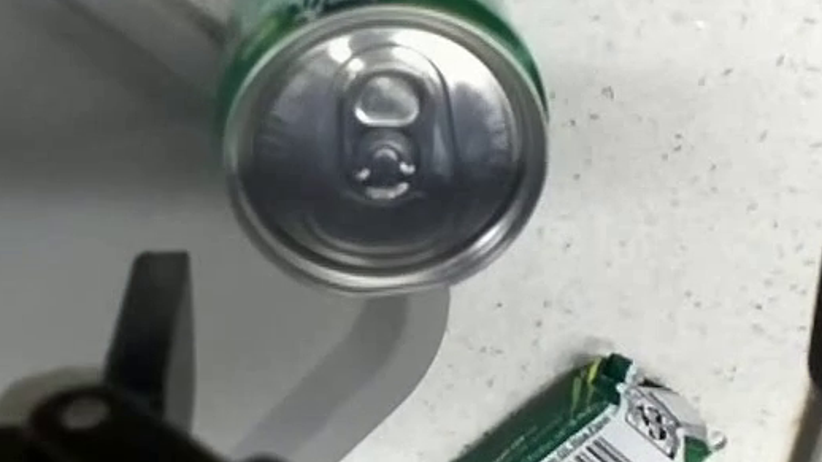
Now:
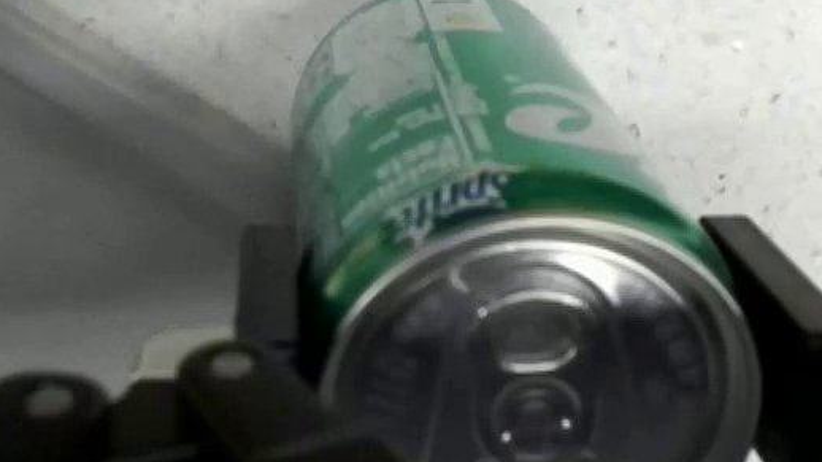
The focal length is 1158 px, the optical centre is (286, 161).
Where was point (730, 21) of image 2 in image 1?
[695, 4]
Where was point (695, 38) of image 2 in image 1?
[665, 17]
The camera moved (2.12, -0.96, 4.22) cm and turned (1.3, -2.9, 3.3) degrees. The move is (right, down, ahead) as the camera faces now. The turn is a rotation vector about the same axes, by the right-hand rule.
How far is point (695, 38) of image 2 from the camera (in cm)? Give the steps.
Match in image 1: (665, 17)
Lens distortion: small
Without the rotation = (665, 17) rotated by (-1.3, 2.9, -3.3) degrees = (721, 18)
Disparity in x = 721 - 695 = 26 px
Pixels from centre = 721 - 286 = 435 px
Depth = (focal length * move right - pixels from centre * move ahead) / disparity = (1158 * 2.12 - 435 * 4.22) / 26 = (2454.96 - 1835.7) / 26 = 619.26 / 26 = 23.8 cm
